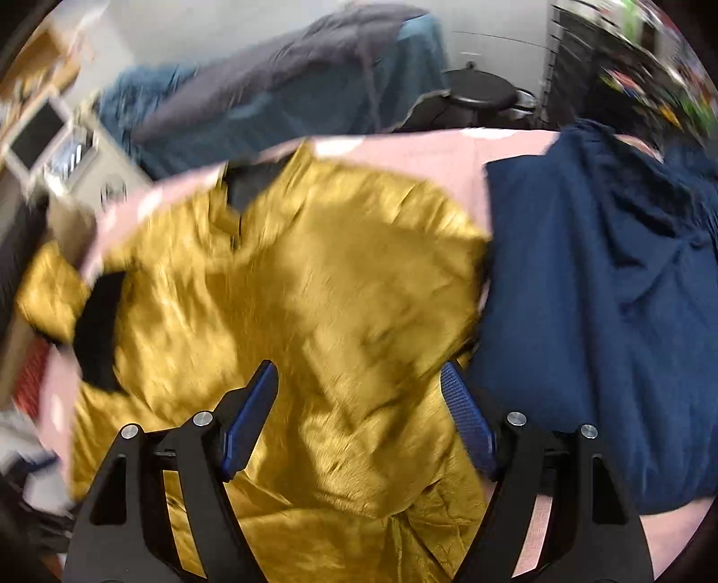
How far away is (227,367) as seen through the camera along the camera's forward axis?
18.3cm

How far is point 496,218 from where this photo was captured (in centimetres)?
17.2

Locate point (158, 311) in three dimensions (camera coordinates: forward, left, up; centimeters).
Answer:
(22.5, 20.1, -1.9)

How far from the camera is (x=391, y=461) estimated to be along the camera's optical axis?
0.408ft

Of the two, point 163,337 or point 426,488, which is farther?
point 163,337

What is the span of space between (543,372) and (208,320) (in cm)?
24.0

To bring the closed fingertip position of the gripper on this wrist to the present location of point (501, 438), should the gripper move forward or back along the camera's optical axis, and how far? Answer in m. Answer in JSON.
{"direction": "back", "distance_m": 0.063}

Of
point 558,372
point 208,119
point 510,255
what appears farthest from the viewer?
point 208,119

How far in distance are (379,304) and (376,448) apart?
3.09 inches

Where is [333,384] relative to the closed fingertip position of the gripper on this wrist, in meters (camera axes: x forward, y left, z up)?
(0.009, 0.013, -0.011)

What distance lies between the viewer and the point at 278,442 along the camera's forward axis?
13.9cm

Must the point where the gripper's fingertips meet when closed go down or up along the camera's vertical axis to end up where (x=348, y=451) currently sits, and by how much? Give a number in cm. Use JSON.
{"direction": "down", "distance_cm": 4.6}

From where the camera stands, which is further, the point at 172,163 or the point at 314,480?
the point at 172,163

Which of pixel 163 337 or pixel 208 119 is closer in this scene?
pixel 163 337

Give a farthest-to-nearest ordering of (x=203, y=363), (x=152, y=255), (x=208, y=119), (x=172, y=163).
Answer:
(x=172, y=163) > (x=208, y=119) > (x=152, y=255) > (x=203, y=363)

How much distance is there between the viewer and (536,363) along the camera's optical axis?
0.11 meters

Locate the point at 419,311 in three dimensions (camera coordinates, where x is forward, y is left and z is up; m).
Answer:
(0.151, -0.035, -0.010)

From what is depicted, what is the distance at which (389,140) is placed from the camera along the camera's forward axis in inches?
11.63

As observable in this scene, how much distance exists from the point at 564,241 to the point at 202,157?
137.0cm

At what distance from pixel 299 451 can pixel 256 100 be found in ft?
3.12

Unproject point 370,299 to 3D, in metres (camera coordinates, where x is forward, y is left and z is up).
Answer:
(0.155, -0.007, -0.003)

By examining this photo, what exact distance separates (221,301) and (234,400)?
0.15 m

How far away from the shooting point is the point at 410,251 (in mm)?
169

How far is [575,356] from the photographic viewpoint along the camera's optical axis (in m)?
0.10

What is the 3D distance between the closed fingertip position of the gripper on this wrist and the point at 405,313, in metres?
0.04

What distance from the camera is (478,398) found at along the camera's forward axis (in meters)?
0.08

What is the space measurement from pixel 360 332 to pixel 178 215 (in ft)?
0.99
